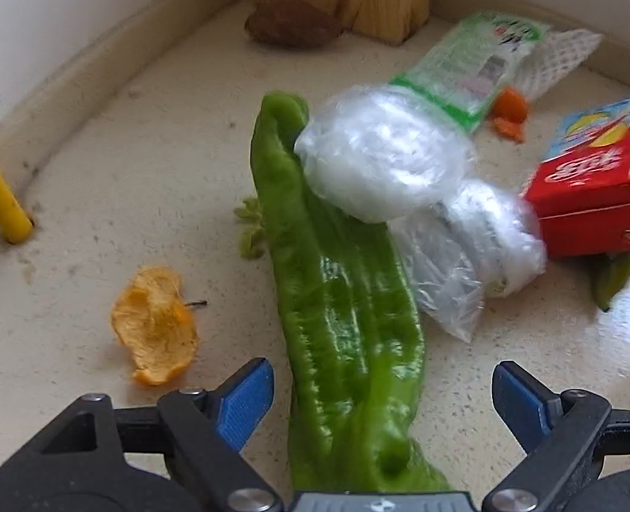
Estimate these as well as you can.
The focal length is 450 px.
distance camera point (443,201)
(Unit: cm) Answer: 18.2
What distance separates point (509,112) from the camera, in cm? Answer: 28.6
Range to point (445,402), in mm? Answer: 179
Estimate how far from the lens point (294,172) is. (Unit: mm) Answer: 181
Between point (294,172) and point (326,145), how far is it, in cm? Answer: 2.5
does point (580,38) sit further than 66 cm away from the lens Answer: no
